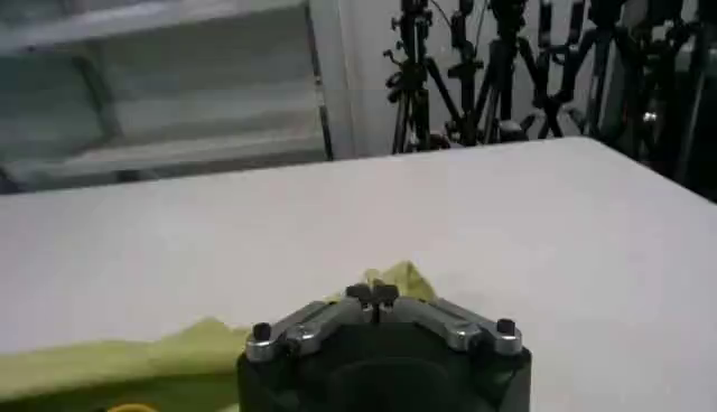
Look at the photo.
the point at column 485, row 246 camera distance = 35 cm
the point at column 215, row 87 camera range = 137 cm
the point at column 279, row 263 camera range = 36 cm
